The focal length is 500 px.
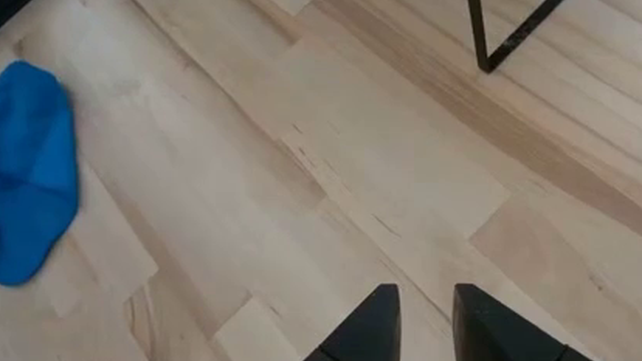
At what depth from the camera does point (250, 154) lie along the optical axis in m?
0.440

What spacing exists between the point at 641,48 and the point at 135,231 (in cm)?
42.8

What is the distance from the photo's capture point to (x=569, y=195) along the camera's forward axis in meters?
0.326

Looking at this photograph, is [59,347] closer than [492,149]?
No

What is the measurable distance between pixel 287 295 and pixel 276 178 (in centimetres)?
9.8

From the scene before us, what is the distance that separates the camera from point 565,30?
38.0cm

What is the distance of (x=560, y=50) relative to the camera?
375 mm

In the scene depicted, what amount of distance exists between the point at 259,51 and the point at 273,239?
187mm

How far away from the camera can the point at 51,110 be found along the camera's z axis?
53.9 centimetres

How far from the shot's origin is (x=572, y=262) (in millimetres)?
308

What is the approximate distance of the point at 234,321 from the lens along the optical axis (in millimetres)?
380

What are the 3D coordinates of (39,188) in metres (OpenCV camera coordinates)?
(-0.259, 0.009, 0.505)

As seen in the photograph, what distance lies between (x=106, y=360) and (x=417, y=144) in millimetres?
295

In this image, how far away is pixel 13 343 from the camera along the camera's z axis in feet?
1.471

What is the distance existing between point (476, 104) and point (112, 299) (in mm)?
331

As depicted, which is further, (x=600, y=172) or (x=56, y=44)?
(x=56, y=44)

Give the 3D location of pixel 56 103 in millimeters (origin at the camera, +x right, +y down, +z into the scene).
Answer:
(-258, -75, 542)

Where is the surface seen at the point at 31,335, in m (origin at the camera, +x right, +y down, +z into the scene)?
(-0.239, 0.130, 0.445)

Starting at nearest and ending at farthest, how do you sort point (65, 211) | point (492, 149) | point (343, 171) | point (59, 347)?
point (492, 149) → point (343, 171) → point (59, 347) → point (65, 211)

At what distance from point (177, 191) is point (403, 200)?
20.0 cm

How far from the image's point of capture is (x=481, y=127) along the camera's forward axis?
37.2 cm

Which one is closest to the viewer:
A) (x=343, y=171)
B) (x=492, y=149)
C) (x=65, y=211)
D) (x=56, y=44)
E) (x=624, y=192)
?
(x=624, y=192)

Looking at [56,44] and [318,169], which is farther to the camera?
[56,44]
